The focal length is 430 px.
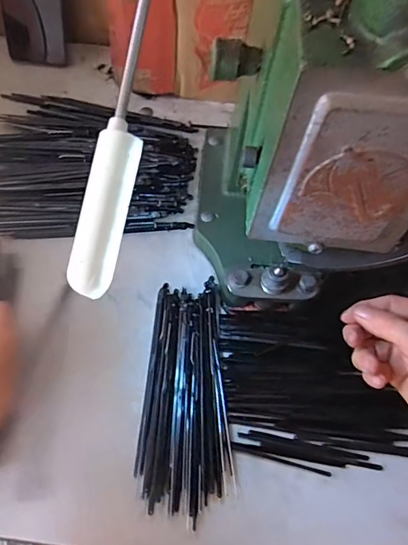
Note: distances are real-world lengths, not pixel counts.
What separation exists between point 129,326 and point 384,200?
0.245 m

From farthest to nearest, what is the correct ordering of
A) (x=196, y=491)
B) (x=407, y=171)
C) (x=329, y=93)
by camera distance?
(x=196, y=491)
(x=407, y=171)
(x=329, y=93)

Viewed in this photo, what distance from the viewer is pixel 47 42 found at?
1.802ft

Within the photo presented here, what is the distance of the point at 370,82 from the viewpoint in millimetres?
181

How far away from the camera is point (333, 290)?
426 mm

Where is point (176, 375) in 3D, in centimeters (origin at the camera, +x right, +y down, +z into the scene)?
(-2.5, 9.1, 36.8)

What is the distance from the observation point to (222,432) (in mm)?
346

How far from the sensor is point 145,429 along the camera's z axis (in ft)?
1.143

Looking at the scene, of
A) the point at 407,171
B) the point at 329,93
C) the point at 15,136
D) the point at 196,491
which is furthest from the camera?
the point at 15,136

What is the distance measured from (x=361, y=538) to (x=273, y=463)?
0.085 meters

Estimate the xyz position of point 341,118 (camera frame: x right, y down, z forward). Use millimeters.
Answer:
(57, -64, 191)

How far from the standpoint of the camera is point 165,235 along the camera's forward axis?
451 millimetres

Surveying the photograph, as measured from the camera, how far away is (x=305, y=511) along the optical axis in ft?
1.106

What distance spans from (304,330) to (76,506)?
0.810ft

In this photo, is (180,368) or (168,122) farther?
(168,122)

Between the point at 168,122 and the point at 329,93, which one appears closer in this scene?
the point at 329,93

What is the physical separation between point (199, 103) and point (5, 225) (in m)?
0.277

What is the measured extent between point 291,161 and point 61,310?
258 mm

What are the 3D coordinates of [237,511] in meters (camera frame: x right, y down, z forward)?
(0.026, 0.189, 0.325)

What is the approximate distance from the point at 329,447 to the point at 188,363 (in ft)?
0.450

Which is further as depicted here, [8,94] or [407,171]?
[8,94]

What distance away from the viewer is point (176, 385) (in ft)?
1.195

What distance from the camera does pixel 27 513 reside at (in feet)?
1.013
